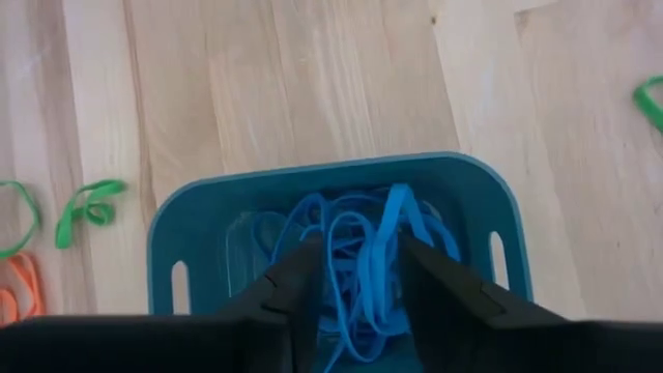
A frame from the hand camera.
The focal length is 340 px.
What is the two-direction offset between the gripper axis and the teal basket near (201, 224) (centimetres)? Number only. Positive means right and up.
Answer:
-7.6, -2.1
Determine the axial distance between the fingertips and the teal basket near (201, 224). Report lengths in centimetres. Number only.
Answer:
5.6
